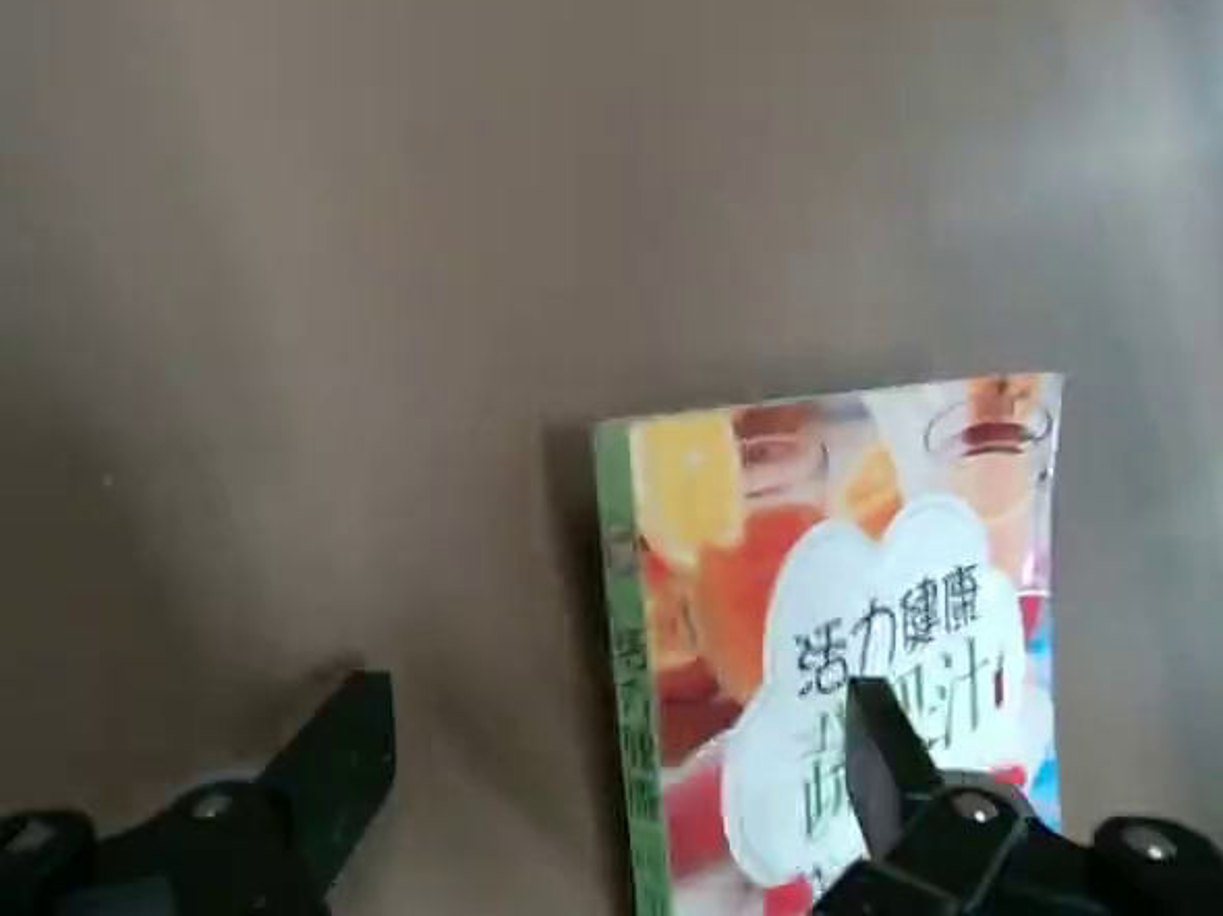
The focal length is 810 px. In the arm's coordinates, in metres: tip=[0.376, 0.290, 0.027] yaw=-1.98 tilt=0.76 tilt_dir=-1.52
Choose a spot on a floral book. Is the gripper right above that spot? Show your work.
Floral book: at (803, 544)
Spot straight below the gripper: (551, 677)
Error right in the picture ≈ 0.050 m
Error up in the picture ≈ 0.030 m
Picture right, in the arm's axes = (cos(yaw), sin(yaw)) = (cos(-1.98), sin(-1.98)) = (-0.398, -0.917)
Picture up, in the arm's axes = (-sin(yaw), cos(yaw)) = (0.917, -0.398)
Move = error right × picture right + error up × picture up = 0.050 × (-0.398, -0.917) + 0.030 × (0.917, -0.398) = (0.008, -0.058) m
New position = tip + move = (0.376, 0.290) + (0.008, -0.058) = (0.384, 0.232) m
Distance to move = √(0.008² + (-0.058)²) = 0.059 m
Lined up (within 0.02 m)? 0.059 ≥ 0.02, so no
